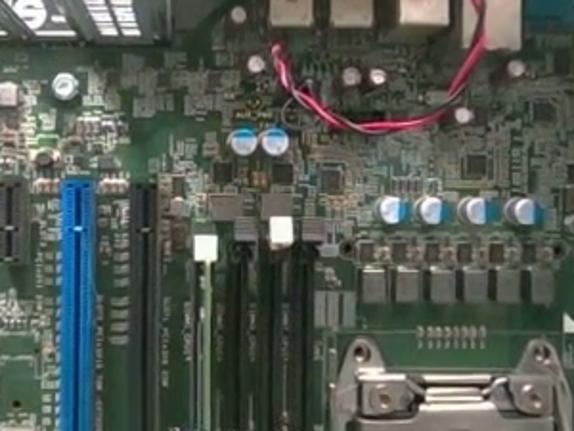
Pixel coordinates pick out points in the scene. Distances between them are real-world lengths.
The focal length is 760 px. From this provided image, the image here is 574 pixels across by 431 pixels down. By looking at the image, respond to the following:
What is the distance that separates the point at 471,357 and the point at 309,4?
0.121 metres

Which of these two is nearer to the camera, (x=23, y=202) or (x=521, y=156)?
(x=23, y=202)

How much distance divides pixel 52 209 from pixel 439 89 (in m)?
0.129

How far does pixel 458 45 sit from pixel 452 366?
0.329 feet

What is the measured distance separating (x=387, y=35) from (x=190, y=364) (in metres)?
0.118

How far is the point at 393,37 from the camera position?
23.5cm

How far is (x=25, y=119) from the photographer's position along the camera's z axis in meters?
0.229

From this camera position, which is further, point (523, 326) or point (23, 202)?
point (523, 326)

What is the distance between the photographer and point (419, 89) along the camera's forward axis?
246mm

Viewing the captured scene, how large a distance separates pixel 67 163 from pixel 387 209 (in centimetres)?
10.0

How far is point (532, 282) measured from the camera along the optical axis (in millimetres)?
247

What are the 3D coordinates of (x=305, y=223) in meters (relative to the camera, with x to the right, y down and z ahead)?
(0.005, 0.002, 0.224)

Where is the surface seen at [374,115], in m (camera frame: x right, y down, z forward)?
(0.027, -0.031, 0.241)

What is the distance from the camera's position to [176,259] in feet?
0.776

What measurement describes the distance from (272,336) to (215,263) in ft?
0.095

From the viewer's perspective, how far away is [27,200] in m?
0.227

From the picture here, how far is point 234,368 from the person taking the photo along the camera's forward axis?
23.9 centimetres

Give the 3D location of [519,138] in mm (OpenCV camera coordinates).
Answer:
(73, -25, 251)

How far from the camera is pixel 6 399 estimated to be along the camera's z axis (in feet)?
0.757

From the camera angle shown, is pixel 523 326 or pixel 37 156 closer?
pixel 37 156

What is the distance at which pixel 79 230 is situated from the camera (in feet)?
0.732
